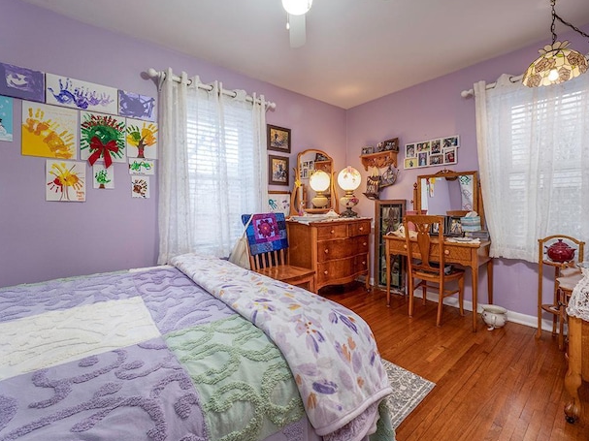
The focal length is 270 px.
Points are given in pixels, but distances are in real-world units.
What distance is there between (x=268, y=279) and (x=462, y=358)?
1.69 m

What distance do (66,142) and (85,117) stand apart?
0.24 metres

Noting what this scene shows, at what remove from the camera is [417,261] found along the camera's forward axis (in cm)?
328

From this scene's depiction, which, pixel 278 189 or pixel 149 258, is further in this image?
pixel 278 189

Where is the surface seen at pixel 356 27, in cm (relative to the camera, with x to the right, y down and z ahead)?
(49, -154, 220)

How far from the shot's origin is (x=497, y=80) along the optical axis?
265 centimetres

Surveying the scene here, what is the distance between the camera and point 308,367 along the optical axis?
2.63ft

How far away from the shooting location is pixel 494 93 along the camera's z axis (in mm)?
2663

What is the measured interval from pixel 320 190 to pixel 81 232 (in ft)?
8.20

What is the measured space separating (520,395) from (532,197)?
168 cm

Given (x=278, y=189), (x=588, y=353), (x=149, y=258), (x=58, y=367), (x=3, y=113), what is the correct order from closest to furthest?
(x=58, y=367), (x=588, y=353), (x=3, y=113), (x=149, y=258), (x=278, y=189)

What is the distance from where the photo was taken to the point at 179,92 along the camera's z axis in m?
2.47

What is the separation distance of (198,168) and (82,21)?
4.45 ft

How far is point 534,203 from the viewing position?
247 centimetres

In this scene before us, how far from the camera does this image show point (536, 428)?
4.66ft

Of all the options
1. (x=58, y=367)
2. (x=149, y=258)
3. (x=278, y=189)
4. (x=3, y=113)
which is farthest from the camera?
(x=278, y=189)

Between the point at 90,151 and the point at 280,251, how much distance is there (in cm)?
198

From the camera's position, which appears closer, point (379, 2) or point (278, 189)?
point (379, 2)

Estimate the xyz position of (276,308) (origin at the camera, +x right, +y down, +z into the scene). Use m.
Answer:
(-0.07, 0.33, 1.02)

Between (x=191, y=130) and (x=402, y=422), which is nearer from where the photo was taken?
(x=402, y=422)

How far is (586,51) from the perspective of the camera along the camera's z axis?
2.26 m

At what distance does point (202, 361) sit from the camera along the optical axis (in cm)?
77

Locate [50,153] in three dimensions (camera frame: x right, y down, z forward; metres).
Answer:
(-1.78, -0.49, 1.96)
